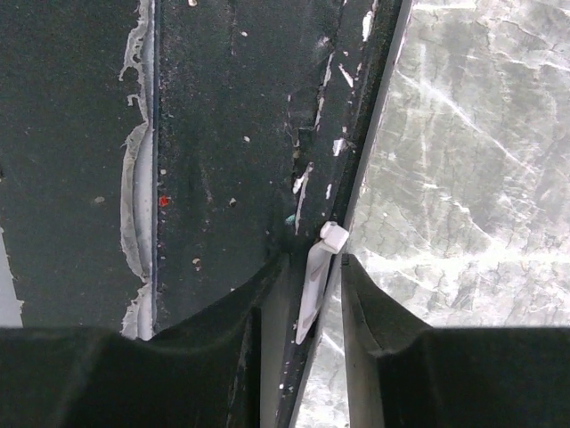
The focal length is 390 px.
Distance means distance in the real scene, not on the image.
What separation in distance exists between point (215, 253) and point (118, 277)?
0.039 metres

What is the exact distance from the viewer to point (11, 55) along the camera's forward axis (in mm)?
122

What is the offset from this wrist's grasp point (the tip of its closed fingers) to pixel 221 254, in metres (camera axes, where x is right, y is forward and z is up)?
(-0.035, 0.004, 0.002)

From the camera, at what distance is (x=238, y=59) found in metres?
0.118

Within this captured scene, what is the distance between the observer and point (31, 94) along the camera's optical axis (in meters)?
0.126

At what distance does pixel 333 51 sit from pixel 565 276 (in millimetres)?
127

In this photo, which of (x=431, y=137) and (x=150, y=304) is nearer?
(x=431, y=137)

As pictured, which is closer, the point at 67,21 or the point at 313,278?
the point at 67,21

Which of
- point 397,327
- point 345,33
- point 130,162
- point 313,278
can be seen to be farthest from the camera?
point 313,278

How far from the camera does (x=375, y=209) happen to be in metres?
0.139

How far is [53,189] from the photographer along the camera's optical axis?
142mm

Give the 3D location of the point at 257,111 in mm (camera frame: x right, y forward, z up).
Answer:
(-8, 125, 33)

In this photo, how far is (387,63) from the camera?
11.5 centimetres

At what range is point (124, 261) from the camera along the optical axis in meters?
0.153

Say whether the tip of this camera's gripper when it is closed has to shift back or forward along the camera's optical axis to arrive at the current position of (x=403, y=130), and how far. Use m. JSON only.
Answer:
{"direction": "back", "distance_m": 0.025}

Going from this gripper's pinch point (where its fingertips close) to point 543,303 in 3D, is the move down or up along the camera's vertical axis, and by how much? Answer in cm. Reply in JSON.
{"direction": "down", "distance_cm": 2.0}

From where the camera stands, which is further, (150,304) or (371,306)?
(150,304)

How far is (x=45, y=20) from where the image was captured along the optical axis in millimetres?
115

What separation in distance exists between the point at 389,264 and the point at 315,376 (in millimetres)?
72

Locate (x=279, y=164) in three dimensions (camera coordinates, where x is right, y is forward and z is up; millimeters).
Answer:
(-2, 133, 17)

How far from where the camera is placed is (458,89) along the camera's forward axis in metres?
0.116

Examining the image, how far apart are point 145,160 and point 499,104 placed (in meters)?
0.117

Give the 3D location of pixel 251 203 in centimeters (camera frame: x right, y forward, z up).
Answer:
(-1.2, 14.1, 0.4)

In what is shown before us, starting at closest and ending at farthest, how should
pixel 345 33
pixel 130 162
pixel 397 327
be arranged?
1. pixel 397 327
2. pixel 345 33
3. pixel 130 162

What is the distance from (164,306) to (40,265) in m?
0.048

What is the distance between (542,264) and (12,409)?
0.165 metres

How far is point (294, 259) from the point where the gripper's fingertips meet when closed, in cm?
0.8
